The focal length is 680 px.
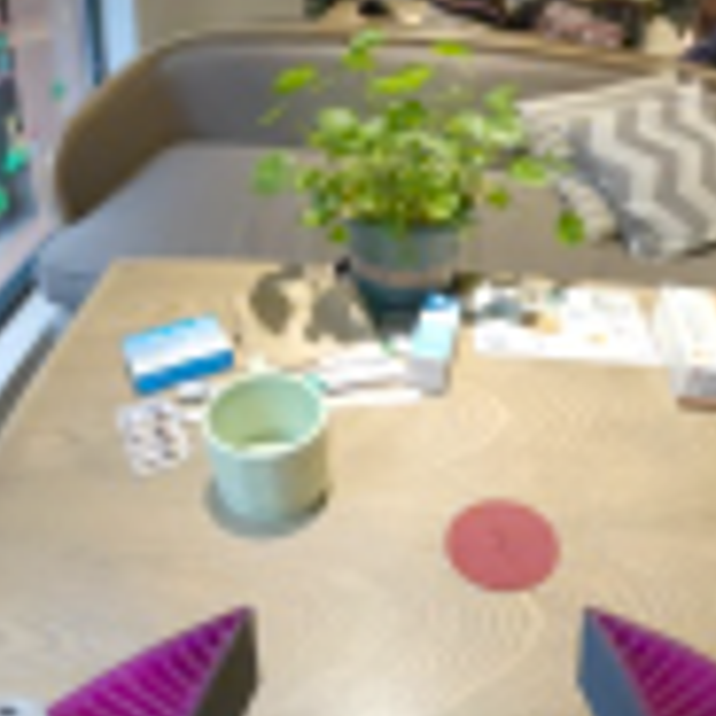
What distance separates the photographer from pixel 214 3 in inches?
89.78

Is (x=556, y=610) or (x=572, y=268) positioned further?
(x=572, y=268)

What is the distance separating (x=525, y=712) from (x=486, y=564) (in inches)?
5.10

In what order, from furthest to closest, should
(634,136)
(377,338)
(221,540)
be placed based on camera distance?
(634,136)
(377,338)
(221,540)

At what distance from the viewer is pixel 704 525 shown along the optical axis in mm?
528

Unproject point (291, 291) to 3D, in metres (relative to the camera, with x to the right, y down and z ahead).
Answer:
(-0.074, -0.073, 0.749)

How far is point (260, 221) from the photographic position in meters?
1.36

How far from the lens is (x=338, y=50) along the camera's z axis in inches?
62.40

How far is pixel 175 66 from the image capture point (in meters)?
1.62

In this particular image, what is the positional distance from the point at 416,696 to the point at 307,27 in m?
1.63

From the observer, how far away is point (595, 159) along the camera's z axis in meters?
1.42

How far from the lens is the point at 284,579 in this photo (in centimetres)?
49.9

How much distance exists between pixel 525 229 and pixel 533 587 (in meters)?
1.06

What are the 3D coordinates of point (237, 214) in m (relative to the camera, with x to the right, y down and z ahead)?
(-0.255, -0.298, 1.383)

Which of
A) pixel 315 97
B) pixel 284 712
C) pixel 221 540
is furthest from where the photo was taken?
pixel 315 97

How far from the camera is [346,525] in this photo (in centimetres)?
54.4

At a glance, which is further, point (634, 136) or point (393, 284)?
point (634, 136)

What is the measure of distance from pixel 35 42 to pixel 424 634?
66.86 inches

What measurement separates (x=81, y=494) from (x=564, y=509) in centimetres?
42.3

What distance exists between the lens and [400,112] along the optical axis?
64.5cm

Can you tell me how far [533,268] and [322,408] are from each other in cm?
86.6

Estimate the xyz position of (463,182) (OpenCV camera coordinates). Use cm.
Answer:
(10.5, -17.9, 67.1)

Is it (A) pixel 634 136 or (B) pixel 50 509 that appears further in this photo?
(A) pixel 634 136
